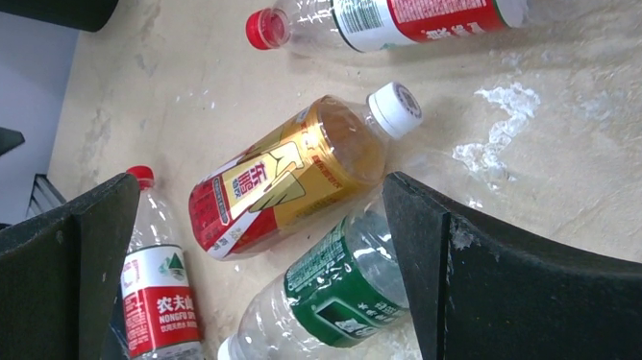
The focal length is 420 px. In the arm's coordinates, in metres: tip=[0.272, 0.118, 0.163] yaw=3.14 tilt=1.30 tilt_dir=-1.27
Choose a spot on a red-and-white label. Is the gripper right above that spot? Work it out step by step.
Red-and-white label: pixel (159, 300)
Going straight down, the gripper lands at: (446, 205)
Offset right in the image: about -0.246 m
Offset up in the image: about -0.067 m
Image right, in the arm's axes = (cos(yaw), sin(yaw)) = (cos(3.14), sin(3.14)) = (-1.000, 0.002)
Image up, in the arm's axes = (-sin(yaw), cos(yaw)) = (-0.002, -1.000)
Move = offset right * image right + offset up * image up = -0.246 * (-1.000, 0.002) + (-0.067) * (-0.002, -1.000) = (0.246, 0.067) m
New position = tip + move = (0.272, 0.118) + (0.246, 0.067) = (0.518, 0.185) m
Length of the move = sqrt(0.246^2 + 0.067^2) = 0.255 m
Lined up (within 0.02 m)? 0.255 >= 0.02, so no
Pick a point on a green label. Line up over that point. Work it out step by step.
Green label: pixel (339, 307)
Going straight down, the gripper lands at: (446, 205)
Offset right in the image: about -0.038 m
Offset up in the image: about -0.055 m
Image right, in the arm's axes = (cos(yaw), sin(yaw)) = (cos(3.14), sin(3.14)) = (-1.000, 0.002)
Image up, in the arm's axes = (-sin(yaw), cos(yaw)) = (-0.002, -1.000)
Move = offset right * image right + offset up * image up = -0.038 * (-1.000, 0.002) + (-0.055) * (-0.002, -1.000) = (0.038, 0.055) m
New position = tip + move = (0.272, 0.118) + (0.038, 0.055) = (0.310, 0.173) m
Length of the move = sqrt(0.038^2 + 0.055^2) = 0.067 m
Lined up to begin with (within 0.02 m)? 0.067 >= 0.02, so no
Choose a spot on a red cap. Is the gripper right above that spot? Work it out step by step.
Red cap: pixel (263, 24)
Going straight down, the gripper lands at: (446, 205)
Offset right in the image: about -0.102 m
Offset up in the image: about 0.145 m
Image right, in the arm's axes = (cos(yaw), sin(yaw)) = (cos(3.14), sin(3.14)) = (-1.000, 0.002)
Image up, in the arm's axes = (-sin(yaw), cos(yaw)) = (-0.002, -1.000)
Move = offset right * image right + offset up * image up = -0.102 * (-1.000, 0.002) + 0.145 * (-0.002, -1.000) = (0.102, -0.145) m
New position = tip + move = (0.272, 0.118) + (0.102, -0.145) = (0.374, -0.027) m
Length of the move = sqrt(0.102^2 + (-0.145)^2) = 0.177 m
Lined up (within 0.02 m)? 0.177 >= 0.02, so no
